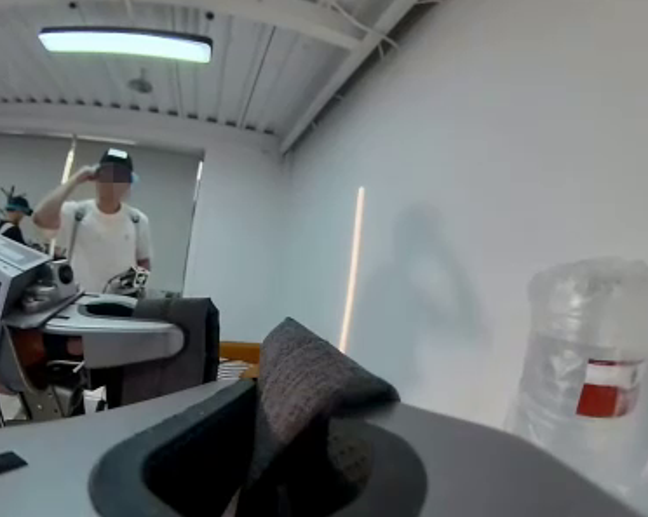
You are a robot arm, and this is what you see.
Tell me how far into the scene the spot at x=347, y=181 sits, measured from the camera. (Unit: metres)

around 1.809 m

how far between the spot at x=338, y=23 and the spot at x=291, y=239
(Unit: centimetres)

around 187.8 cm

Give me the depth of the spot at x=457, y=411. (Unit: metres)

around 0.845 m

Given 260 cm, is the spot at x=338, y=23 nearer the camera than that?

yes

